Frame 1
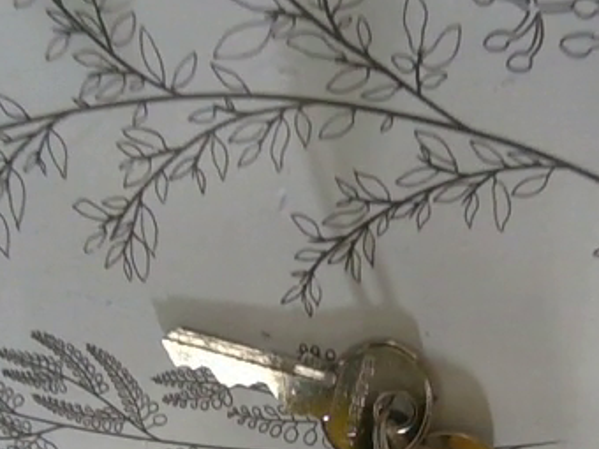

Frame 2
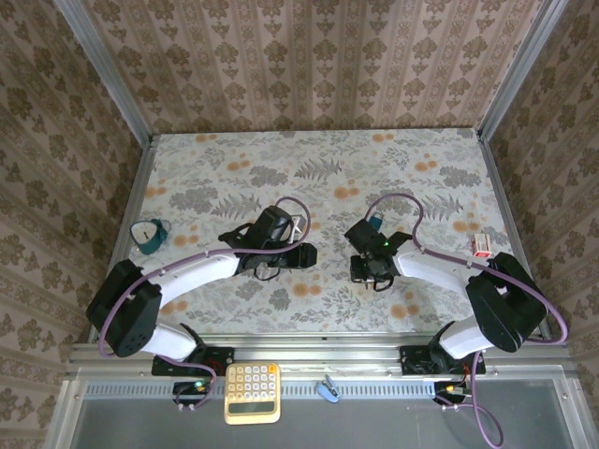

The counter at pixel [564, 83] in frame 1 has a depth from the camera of 9.5 cm.
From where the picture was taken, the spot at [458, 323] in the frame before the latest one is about 10.1 cm away.
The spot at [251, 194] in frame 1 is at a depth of 10.4 cm.
